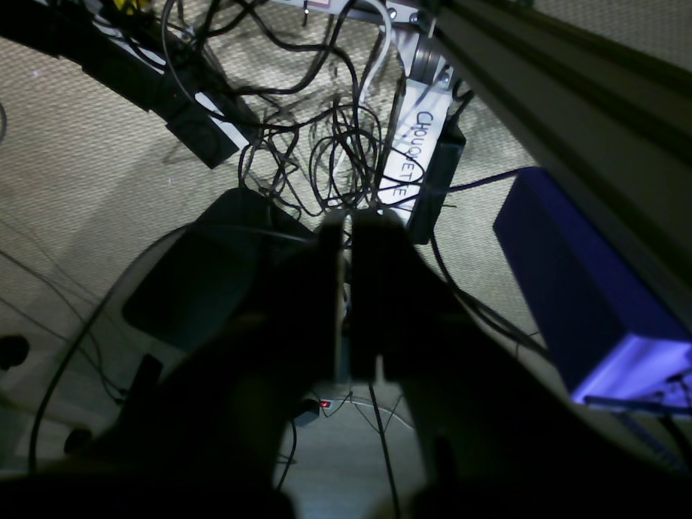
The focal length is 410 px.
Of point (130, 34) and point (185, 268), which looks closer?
point (130, 34)

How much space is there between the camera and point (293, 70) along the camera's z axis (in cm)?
70.5

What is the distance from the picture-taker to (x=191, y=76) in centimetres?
66.8

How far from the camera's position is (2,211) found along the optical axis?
2.897 feet

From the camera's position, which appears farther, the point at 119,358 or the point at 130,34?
the point at 119,358

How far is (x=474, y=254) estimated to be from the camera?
96.5 centimetres

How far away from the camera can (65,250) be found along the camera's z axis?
946 mm

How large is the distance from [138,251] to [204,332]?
0.272 meters

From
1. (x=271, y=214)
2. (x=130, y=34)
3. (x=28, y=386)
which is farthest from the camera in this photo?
(x=28, y=386)

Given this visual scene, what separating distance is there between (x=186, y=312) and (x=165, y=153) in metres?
0.428

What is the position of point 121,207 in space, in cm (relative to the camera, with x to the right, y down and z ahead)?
(-46.8, -10.9, 87.3)

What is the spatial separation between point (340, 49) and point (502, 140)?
14.15 inches

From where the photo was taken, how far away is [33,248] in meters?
0.944

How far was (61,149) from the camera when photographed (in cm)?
79.5

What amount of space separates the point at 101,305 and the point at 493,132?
3.285 feet

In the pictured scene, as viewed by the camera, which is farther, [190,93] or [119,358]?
[119,358]

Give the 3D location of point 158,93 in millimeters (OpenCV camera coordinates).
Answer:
(-305, -271, 681)

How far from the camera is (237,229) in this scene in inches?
35.11

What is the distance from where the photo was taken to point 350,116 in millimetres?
735

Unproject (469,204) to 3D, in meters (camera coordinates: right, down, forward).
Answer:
(0.271, -0.119, 0.883)

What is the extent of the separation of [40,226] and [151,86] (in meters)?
0.466

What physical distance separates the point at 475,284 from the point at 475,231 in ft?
0.538

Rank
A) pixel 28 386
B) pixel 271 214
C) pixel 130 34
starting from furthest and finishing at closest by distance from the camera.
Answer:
pixel 28 386 → pixel 271 214 → pixel 130 34
